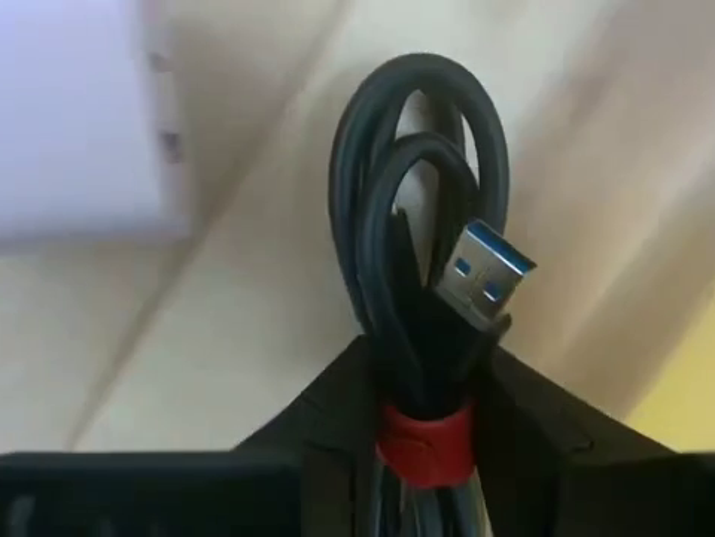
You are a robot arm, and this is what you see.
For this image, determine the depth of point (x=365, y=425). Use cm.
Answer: 7.3 cm
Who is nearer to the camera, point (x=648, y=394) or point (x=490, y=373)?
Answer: point (x=490, y=373)
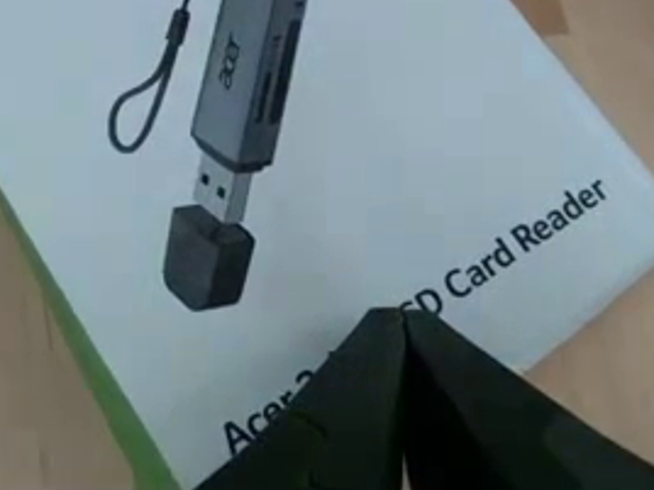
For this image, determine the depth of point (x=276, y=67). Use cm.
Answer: 11.0 cm
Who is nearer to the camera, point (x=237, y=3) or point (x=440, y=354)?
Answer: point (x=440, y=354)
